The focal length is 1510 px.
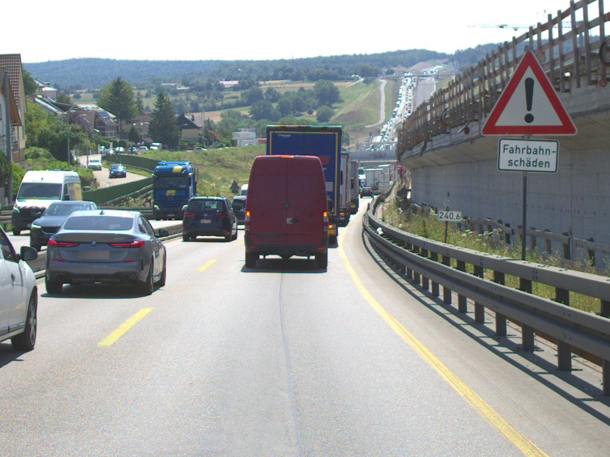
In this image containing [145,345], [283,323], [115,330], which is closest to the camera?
[145,345]

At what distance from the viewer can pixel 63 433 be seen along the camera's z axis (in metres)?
10.1

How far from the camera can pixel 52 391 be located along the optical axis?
12.5 meters

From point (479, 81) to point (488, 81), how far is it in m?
2.57

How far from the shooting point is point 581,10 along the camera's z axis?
3043cm

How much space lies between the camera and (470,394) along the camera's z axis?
12.6 m

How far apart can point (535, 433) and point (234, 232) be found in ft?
142

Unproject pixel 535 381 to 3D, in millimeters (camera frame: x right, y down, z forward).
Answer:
(2095, 1379, 13754)

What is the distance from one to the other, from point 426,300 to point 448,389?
12162 millimetres

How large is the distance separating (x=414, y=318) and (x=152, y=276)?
5170 mm

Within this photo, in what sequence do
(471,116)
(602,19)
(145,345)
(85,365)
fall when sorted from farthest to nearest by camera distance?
(471,116), (602,19), (145,345), (85,365)

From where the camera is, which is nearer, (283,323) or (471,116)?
(283,323)

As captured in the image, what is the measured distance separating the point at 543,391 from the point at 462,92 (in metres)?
42.3

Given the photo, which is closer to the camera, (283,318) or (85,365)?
(85,365)

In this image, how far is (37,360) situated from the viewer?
14.9m

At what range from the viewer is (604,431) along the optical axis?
10.7 m

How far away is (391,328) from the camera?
19529mm

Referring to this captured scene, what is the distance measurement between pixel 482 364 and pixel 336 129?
36.4 m

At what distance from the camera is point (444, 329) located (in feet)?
63.7

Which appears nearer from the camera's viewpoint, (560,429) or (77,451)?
(77,451)

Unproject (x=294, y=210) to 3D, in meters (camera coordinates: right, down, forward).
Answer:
(-0.23, -0.41, 34.19)

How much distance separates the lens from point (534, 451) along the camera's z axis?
9603 millimetres

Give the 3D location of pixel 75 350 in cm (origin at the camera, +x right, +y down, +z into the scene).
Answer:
(-241, 127, 1579)
